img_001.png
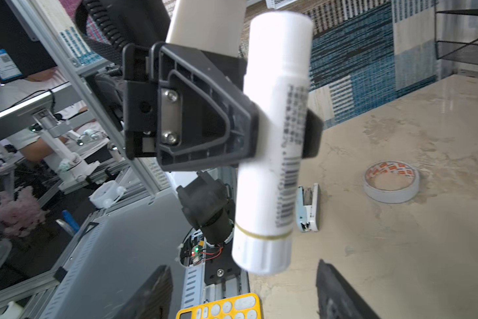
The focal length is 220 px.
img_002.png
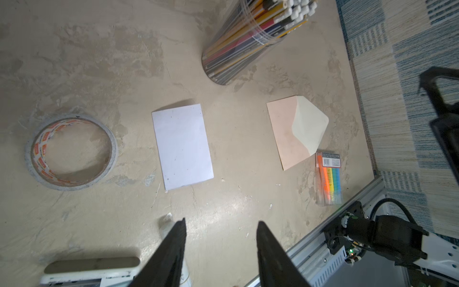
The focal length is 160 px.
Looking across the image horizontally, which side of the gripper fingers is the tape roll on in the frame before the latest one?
Right.
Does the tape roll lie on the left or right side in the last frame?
Left.
